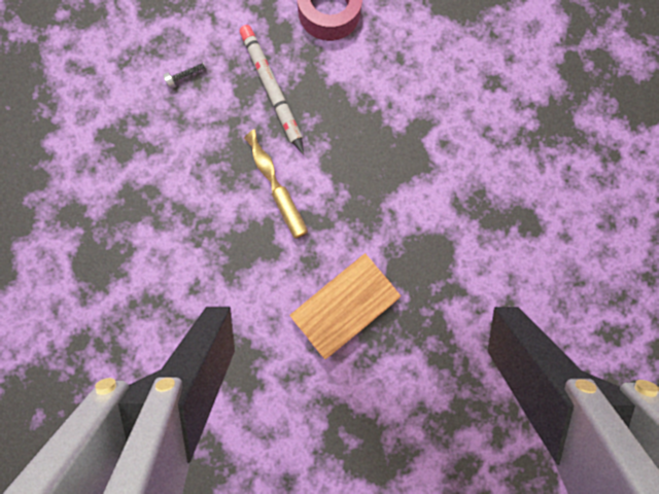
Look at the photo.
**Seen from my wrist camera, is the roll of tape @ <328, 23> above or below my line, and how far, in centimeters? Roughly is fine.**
13 cm up

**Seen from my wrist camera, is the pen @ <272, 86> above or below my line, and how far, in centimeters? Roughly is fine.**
9 cm up

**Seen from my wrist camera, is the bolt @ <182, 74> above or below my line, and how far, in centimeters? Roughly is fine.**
10 cm up

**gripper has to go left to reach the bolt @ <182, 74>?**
yep

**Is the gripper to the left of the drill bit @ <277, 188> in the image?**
nope

